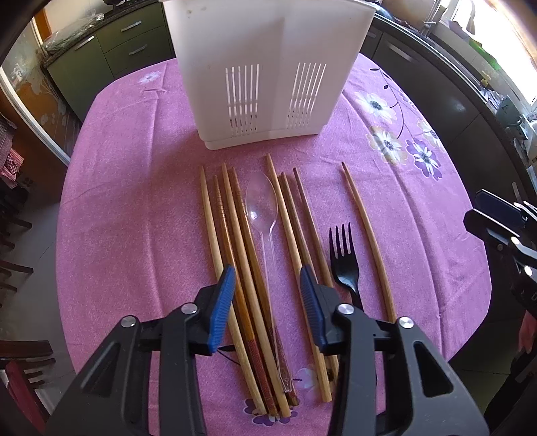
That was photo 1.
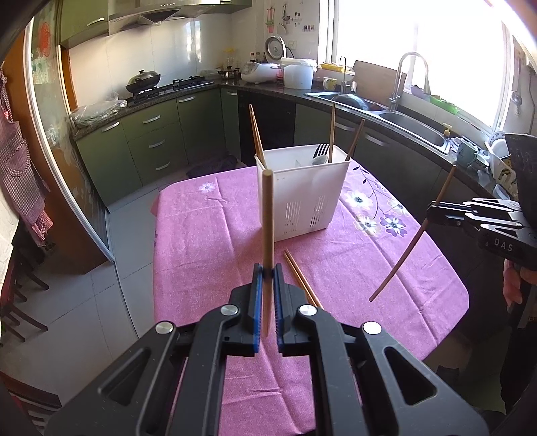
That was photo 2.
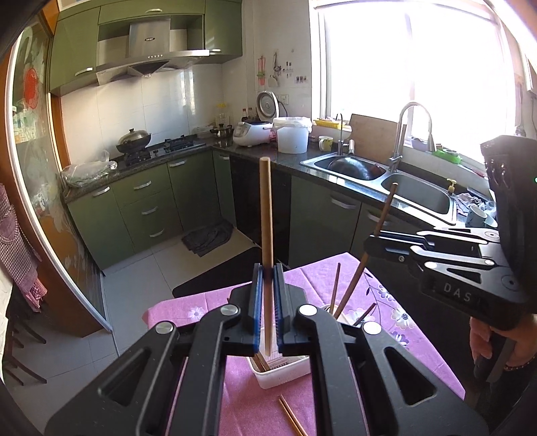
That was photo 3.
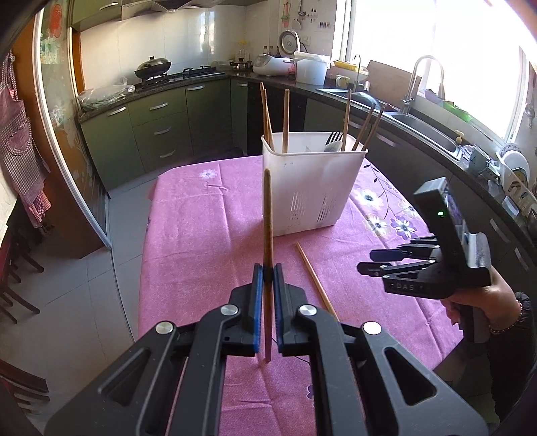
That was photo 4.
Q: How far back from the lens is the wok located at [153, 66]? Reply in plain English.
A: The image puts the wok located at [153, 66] at a depth of 1079 mm.
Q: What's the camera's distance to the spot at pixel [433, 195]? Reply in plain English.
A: The distance between the camera and the spot at pixel [433, 195] comes out to 138 mm.
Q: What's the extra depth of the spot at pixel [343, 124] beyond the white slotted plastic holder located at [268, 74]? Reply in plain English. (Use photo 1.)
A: With the white slotted plastic holder located at [268, 74] set to zero depth, the spot at pixel [343, 124] sits at 102 mm.
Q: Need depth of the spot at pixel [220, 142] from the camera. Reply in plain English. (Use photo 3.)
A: The camera depth at the spot at pixel [220, 142] is 1607 mm.
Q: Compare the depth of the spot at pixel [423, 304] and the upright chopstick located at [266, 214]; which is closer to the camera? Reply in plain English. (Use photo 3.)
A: Of the spot at pixel [423, 304] and the upright chopstick located at [266, 214], nearest the camera position is the upright chopstick located at [266, 214].
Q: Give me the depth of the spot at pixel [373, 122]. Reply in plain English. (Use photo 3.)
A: The spot at pixel [373, 122] appears at a camera distance of 1068 mm.
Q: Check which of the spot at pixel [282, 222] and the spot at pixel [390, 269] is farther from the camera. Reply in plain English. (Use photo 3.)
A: Of the spot at pixel [282, 222] and the spot at pixel [390, 269], the one with the larger depth is the spot at pixel [282, 222].
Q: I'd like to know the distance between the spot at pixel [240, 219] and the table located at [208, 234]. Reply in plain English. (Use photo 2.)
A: The segment joining the spot at pixel [240, 219] and the table located at [208, 234] has a length of 74 mm.
